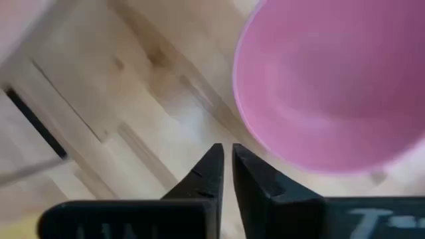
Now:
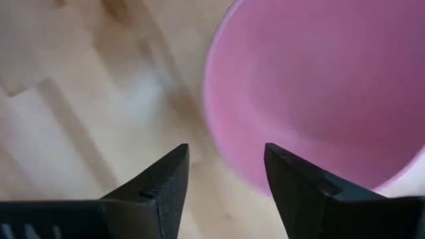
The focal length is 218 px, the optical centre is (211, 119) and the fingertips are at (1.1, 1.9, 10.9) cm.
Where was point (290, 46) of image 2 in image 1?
[301, 45]
